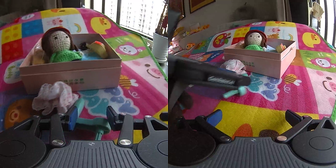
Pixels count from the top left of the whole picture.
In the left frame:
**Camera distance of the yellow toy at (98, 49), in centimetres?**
approximately 25.8 centimetres

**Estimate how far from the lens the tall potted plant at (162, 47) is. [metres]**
approximately 1.216 metres

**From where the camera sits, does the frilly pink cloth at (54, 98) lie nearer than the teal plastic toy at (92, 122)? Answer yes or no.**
no

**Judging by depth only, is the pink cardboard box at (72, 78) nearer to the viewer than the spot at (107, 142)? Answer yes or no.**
no

